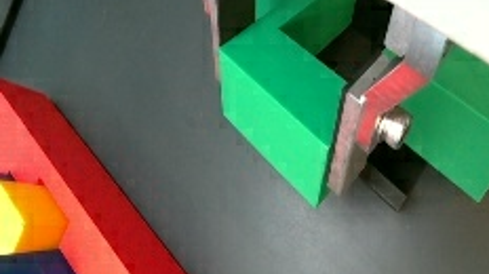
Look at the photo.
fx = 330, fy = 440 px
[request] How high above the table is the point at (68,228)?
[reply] 5 centimetres
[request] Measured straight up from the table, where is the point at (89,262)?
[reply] 5 centimetres
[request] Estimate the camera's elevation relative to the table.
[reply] 22 centimetres
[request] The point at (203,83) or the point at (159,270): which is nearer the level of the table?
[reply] The point at (203,83)
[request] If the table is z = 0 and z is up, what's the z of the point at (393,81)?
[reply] 11 centimetres
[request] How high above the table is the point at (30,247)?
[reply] 7 centimetres
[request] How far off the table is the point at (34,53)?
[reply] 0 centimetres
